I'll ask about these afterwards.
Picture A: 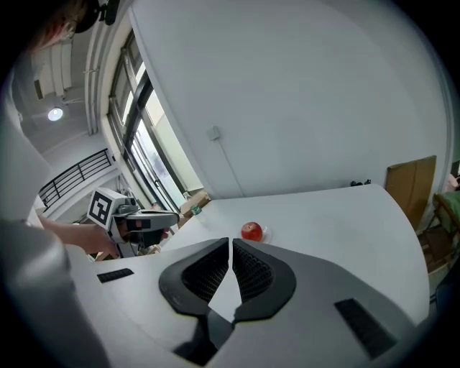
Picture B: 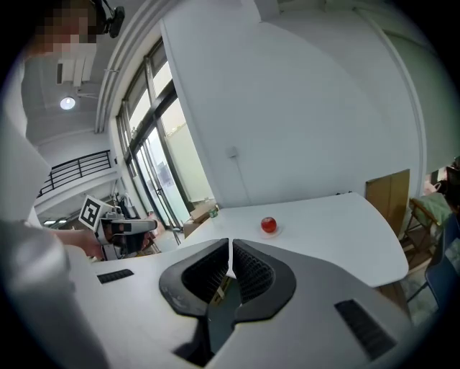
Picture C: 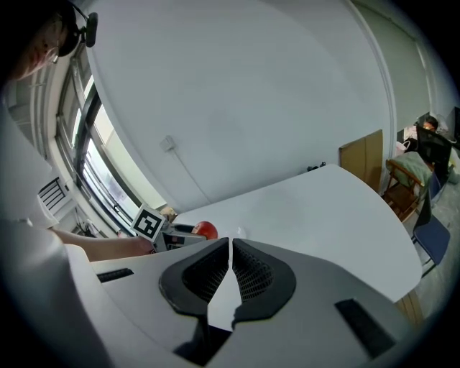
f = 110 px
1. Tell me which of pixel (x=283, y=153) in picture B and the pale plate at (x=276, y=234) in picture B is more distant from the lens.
pixel (x=283, y=153) in picture B
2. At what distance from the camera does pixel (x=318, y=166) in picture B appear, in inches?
25.8
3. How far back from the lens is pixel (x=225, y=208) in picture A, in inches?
29.3
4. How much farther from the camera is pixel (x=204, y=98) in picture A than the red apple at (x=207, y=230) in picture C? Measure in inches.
12.5
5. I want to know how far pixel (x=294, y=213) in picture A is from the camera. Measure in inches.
16.3
